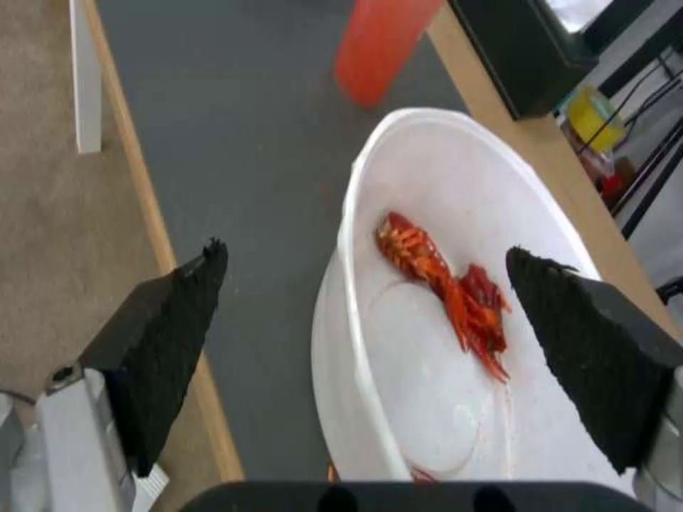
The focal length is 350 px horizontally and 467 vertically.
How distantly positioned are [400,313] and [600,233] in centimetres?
43.9

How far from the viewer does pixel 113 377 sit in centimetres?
6.7

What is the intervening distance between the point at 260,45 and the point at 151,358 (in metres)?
0.283

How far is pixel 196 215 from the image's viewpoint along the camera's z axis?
0.733ft

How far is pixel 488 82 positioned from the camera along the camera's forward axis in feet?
1.737

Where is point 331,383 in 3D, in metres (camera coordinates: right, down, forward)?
(-0.006, 0.051, 0.183)

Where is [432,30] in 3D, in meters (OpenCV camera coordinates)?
(0.131, -0.245, 0.498)

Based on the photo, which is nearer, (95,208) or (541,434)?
(541,434)

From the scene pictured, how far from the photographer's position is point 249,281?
8.85 inches

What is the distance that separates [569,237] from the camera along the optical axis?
26.8cm

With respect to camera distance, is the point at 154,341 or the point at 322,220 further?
the point at 322,220

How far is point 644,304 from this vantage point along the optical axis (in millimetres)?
511

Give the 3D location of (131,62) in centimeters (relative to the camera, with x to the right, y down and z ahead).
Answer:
(-14.8, -10.2, 24.0)

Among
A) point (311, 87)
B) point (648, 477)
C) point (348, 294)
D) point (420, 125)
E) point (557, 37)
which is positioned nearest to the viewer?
point (648, 477)

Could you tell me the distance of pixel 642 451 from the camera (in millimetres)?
78

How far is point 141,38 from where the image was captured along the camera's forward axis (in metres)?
0.251

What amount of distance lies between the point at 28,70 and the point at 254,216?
3.413ft

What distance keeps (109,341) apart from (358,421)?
0.107 m

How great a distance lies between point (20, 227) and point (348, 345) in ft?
3.128

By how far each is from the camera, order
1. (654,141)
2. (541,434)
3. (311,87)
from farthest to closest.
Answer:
(654,141), (311,87), (541,434)

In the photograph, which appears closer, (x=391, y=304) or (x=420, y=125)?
(x=420, y=125)

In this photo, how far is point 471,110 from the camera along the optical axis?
46.7 centimetres

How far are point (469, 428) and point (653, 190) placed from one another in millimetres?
2112
